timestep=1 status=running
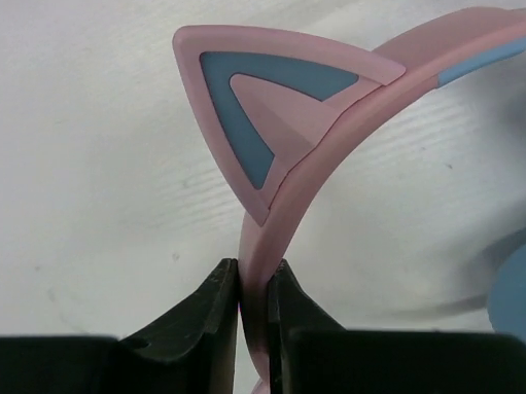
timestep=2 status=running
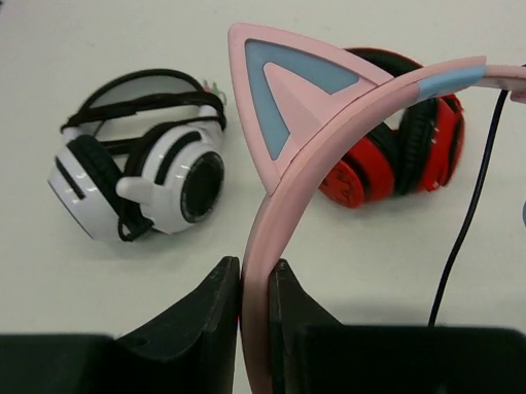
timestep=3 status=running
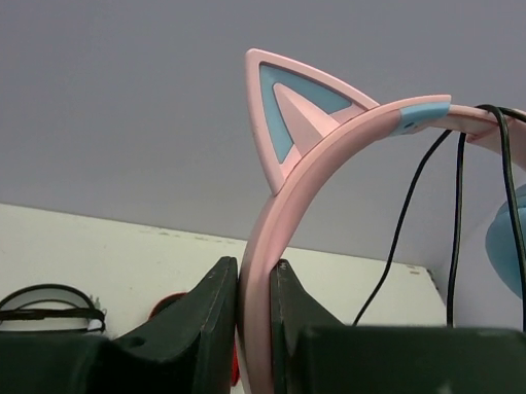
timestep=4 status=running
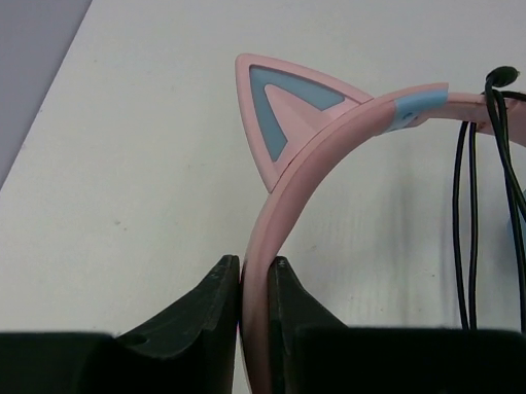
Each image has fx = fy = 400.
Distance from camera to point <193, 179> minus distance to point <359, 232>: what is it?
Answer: Along the optical axis, point <193, 179> is offset behind point <359, 232> by 0.042 m.
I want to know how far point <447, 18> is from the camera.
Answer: From the lens, point <447, 18> is about 0.292 m away.
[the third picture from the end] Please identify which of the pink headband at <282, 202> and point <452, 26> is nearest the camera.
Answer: Between the pink headband at <282, 202> and point <452, 26>, the one that comes first in depth is the pink headband at <282, 202>.
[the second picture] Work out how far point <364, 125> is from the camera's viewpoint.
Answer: In camera coordinates, point <364, 125> has a depth of 0.121 m.
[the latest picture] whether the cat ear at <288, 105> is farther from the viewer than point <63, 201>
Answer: No
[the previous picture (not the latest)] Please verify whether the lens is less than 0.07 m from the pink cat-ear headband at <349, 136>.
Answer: No
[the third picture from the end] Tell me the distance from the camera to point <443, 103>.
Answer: The camera sees point <443, 103> at a depth of 0.335 m.
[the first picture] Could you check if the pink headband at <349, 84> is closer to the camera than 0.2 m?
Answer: Yes
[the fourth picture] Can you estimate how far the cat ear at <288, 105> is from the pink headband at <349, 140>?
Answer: distance from the pink headband at <349, 140> to the cat ear at <288, 105> is roughly 0.025 m
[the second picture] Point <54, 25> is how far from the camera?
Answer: Point <54, 25> is at a depth of 0.552 m.
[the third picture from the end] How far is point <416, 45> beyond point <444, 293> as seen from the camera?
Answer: Seen from the camera, point <416, 45> lies further off than point <444, 293> by about 0.132 m.
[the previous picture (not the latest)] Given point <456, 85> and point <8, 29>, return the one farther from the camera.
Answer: Comparing how far point <456, 85> and point <8, 29> are from the camera, the farther is point <456, 85>.
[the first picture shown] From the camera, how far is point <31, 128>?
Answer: The estimated depth of point <31, 128> from the camera is 0.218 m.
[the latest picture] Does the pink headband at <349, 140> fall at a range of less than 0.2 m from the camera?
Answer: Yes
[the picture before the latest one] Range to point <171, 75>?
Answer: The photo places point <171, 75> at a depth of 0.650 m.
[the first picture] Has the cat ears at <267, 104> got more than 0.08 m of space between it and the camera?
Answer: Yes
